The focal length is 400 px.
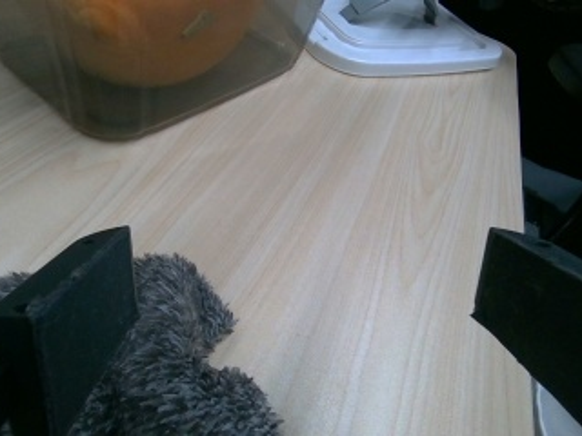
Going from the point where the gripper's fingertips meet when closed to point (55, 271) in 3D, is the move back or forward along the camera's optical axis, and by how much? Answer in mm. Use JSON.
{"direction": "back", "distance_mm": 47}

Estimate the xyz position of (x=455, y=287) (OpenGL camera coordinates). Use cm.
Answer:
(8.9, -3.8, -21.9)

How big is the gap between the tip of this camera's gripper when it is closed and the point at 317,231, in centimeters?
10.4

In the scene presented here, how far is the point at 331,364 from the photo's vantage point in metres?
0.171

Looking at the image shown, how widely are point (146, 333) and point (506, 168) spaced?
29.6cm

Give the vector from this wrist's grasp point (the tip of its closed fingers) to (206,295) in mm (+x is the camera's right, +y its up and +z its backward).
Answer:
(-38, -23, -43)

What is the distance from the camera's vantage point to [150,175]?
0.690 feet

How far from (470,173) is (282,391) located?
0.710ft

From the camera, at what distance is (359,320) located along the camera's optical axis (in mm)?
188

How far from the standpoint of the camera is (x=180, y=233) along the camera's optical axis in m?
0.192

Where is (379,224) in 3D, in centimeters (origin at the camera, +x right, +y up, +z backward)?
(5.1, -0.4, -23.4)

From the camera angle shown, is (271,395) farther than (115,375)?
Yes

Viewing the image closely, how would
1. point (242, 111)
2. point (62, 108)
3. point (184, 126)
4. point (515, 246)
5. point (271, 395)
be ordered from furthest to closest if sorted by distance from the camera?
1. point (242, 111)
2. point (184, 126)
3. point (62, 108)
4. point (271, 395)
5. point (515, 246)

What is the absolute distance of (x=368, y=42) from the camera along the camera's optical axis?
35.5cm

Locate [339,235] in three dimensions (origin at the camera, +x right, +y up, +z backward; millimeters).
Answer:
(26, -10, -220)

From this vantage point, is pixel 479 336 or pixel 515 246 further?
pixel 479 336

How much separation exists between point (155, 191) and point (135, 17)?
8.3cm

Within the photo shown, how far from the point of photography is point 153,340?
0.114 metres

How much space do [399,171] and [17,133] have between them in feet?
0.757

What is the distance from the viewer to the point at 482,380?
18.7 centimetres

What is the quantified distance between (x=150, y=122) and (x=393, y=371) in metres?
0.184

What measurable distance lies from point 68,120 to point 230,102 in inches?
4.07

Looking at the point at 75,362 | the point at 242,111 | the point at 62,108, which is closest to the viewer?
the point at 75,362

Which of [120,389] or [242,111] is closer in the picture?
[120,389]

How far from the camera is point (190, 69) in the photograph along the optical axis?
0.225 metres

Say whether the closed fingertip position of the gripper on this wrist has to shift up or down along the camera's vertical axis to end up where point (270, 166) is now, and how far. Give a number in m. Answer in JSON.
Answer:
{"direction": "up", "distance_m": 0.039}

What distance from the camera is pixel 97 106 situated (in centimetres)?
19.9
